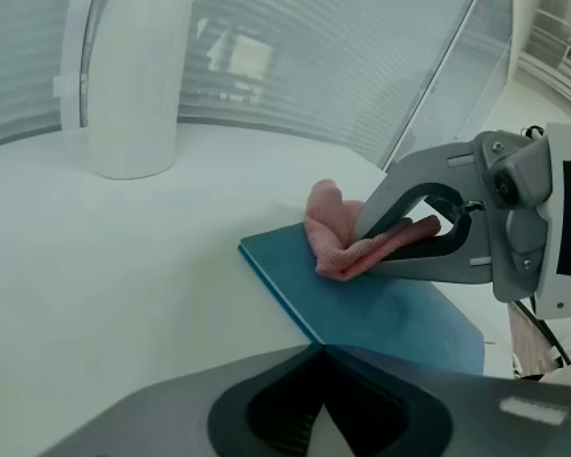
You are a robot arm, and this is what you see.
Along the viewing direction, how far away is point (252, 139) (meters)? 0.396 m
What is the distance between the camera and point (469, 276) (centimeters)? 9.6 cm
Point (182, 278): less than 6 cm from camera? No
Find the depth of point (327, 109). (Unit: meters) 0.542 m
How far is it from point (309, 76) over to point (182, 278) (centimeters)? 53.9 cm
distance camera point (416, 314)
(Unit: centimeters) 14.8 cm
